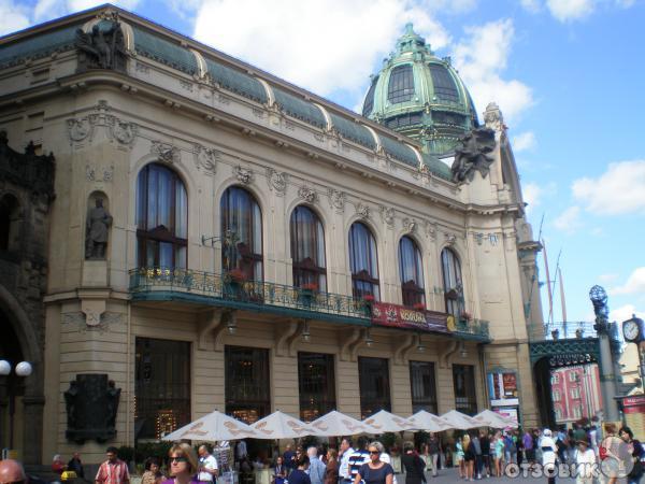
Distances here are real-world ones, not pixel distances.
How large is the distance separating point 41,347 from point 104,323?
2.47m

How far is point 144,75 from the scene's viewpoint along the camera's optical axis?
32.6m

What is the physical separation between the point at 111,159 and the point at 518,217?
104ft

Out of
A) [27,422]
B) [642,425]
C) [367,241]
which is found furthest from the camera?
[367,241]

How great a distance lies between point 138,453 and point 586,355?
33161mm

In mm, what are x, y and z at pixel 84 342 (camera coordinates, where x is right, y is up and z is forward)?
(-8278, -3494, 28438)

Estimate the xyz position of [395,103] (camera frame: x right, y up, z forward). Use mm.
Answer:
(5716, 10881, 64438)

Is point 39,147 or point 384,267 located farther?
point 384,267

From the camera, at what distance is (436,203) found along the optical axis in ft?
162

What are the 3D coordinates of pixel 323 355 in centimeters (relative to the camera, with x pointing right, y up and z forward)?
(3, -534, 3853)

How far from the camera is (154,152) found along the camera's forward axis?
106 ft

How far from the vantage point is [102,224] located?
29500 mm

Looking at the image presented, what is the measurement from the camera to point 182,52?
116 ft

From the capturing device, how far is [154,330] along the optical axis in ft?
101

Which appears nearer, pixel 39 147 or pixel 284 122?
pixel 39 147

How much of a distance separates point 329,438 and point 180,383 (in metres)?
8.25

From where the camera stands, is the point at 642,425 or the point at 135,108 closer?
the point at 642,425

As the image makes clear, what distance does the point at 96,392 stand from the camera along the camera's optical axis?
27812mm

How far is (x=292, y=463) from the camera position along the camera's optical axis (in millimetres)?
25703

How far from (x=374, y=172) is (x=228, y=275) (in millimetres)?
13845

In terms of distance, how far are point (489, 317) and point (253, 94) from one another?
893 inches

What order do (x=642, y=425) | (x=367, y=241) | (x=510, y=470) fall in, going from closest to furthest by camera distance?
(x=642, y=425), (x=510, y=470), (x=367, y=241)

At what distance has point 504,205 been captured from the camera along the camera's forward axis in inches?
2068
